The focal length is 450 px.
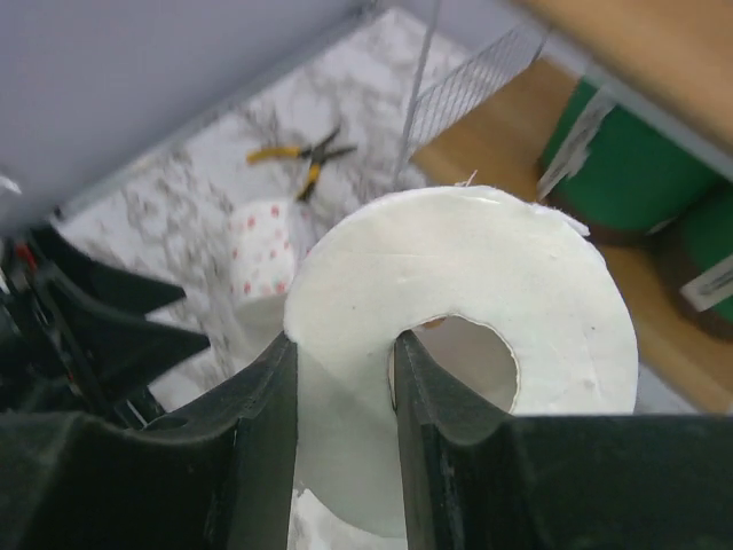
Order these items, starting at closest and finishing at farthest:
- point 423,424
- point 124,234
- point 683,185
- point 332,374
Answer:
1. point 423,424
2. point 332,374
3. point 683,185
4. point 124,234

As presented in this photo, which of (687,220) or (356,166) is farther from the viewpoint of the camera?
(356,166)

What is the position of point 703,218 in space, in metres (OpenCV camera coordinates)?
(0.218, -0.039, 0.290)

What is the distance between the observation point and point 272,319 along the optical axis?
560mm

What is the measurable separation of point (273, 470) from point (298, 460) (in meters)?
0.04

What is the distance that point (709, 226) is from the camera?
28.6 cm

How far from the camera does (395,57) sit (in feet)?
2.49

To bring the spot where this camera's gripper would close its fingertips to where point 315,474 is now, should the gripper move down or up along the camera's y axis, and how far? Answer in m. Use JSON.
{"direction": "down", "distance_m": 0.042}

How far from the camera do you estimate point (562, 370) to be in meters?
0.14

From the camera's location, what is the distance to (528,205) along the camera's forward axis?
0.14m

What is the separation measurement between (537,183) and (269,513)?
1.087 feet

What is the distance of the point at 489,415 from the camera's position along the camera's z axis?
7.6 cm

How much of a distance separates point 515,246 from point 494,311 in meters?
0.02

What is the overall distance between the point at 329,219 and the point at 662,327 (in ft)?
1.40

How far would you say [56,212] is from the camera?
0.63m

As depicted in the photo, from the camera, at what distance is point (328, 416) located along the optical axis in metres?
0.14

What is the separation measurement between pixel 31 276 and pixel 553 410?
0.942 feet

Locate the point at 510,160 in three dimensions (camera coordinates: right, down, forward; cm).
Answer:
(11.7, -9.7, 37.3)

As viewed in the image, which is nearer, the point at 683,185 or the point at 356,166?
the point at 683,185

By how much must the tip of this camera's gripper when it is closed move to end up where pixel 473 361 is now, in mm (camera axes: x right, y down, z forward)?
(42, 10, 8)

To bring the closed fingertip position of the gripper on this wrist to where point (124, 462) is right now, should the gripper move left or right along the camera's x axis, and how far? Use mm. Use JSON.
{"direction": "left", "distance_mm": 18}

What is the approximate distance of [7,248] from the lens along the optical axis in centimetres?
28.8

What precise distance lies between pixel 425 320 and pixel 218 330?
1.552 feet

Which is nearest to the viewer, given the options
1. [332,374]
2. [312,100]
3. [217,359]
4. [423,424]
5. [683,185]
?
[423,424]

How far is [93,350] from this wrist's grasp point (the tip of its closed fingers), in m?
0.21

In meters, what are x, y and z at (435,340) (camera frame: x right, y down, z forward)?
(0.023, 0.022, 0.158)

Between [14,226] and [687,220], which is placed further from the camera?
[14,226]
